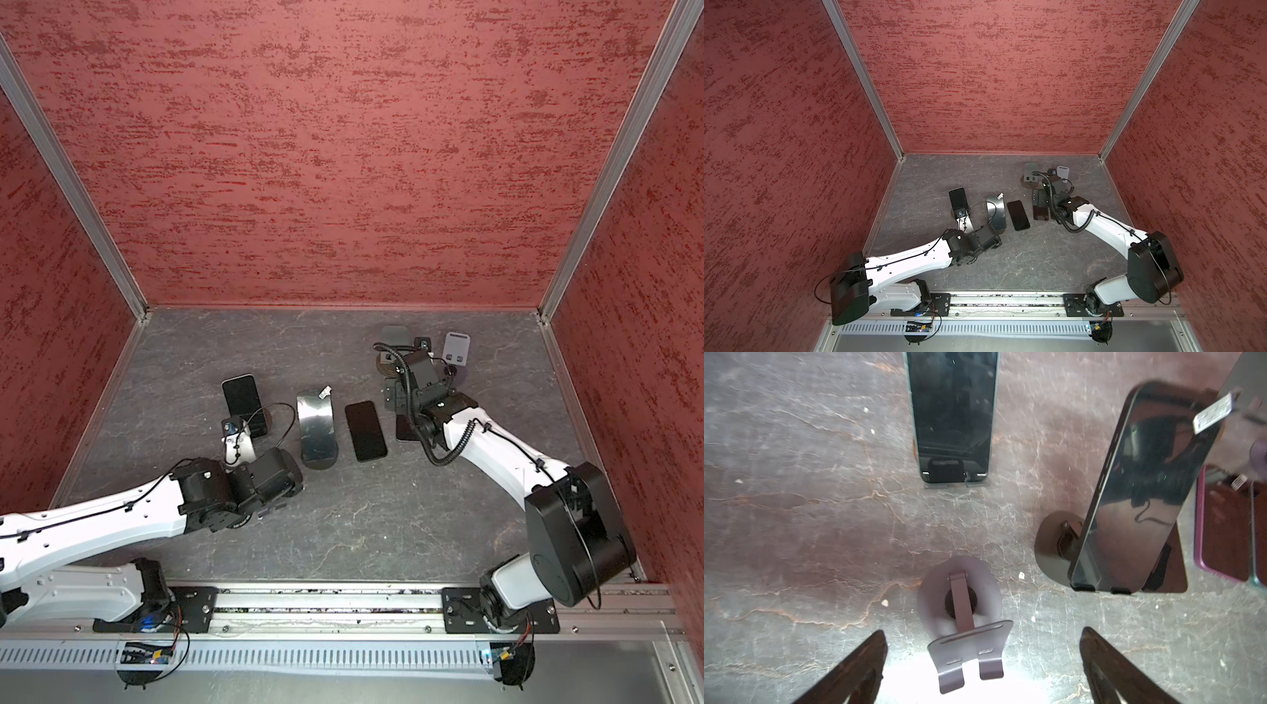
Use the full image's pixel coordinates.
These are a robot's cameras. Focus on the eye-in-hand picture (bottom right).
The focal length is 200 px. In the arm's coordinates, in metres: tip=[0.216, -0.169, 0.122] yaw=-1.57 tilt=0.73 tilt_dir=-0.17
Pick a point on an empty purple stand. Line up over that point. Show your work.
Empty purple stand: at (963, 644)
Spot straight below the gripper: (966, 613)
Gap right in the image ~ -0.005 m
Gap up in the image ~ -0.014 m
Image right, in the arm's axes = (cos(yaw), sin(yaw)) = (cos(-1.57), sin(-1.57)) = (0.001, -1.000)
Image up, in the arm's axes = (-sin(yaw), cos(yaw)) = (1.000, 0.001)
Move = gap right * image right + gap up * image up = -0.005 * (0.001, -1.000) + (-0.014) * (1.000, 0.001) = (-0.014, 0.005) m
Target = tip + move = (0.216, -0.169) + (-0.014, 0.005) = (0.202, -0.164) m
Length of the move = sqrt((-0.014)**2 + 0.005**2) = 0.015 m
Lined up to begin with (within 0.02 m)? 0.015 < 0.02, so yes
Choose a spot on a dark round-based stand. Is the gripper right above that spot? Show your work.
Dark round-based stand: at (1050, 540)
Spot straight below the gripper: (966, 613)
Gap right in the image ~ 0.100 m
Gap up in the image ~ 0.069 m
Image right, in the arm's axes = (cos(yaw), sin(yaw)) = (cos(-1.57), sin(-1.57)) = (0.001, -1.000)
Image up, in the arm's axes = (-sin(yaw), cos(yaw)) = (1.000, 0.001)
Move = gap right * image right + gap up * image up = 0.100 * (0.001, -1.000) + 0.069 * (1.000, 0.001) = (0.069, -0.100) m
Target = tip + move = (0.216, -0.169) + (0.069, -0.100) = (0.285, -0.269) m
Length of the move = sqrt(0.069**2 + (-0.100)**2) = 0.121 m
Lined up (within 0.02 m)? 0.121 >= 0.02, so no
